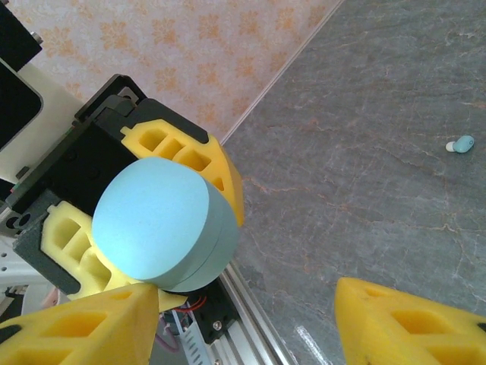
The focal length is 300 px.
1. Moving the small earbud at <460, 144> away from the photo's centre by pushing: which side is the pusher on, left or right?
left
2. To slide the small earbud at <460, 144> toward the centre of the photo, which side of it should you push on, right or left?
right
